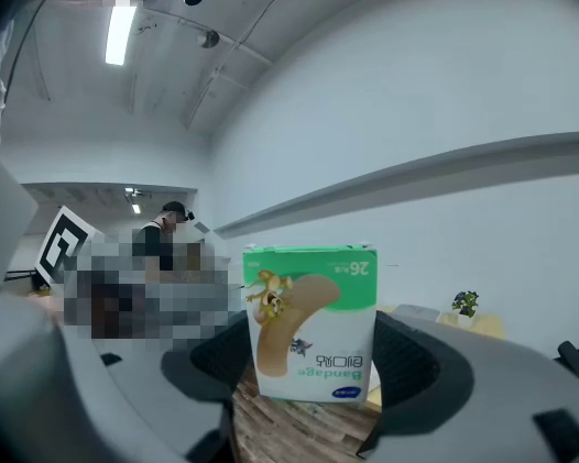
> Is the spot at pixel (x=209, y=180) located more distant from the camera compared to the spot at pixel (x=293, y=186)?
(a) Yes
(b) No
a
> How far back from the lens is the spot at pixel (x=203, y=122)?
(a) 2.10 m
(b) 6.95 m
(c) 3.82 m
a
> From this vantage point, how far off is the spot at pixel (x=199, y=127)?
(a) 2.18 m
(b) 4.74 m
a
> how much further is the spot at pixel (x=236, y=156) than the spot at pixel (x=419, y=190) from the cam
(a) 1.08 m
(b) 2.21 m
a
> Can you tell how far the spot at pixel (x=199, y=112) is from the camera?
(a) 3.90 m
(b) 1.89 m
b
